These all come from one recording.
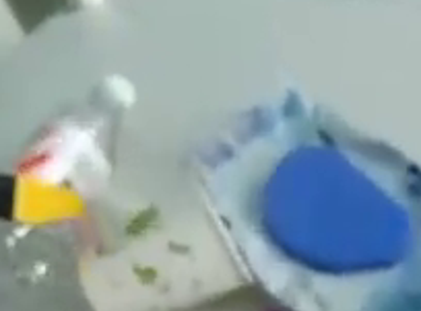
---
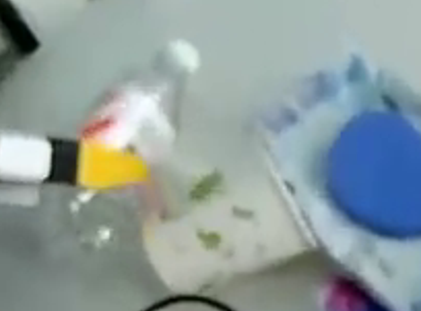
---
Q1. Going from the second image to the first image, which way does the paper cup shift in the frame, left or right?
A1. left

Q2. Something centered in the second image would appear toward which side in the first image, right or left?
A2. left

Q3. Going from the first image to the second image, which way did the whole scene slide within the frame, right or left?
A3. right

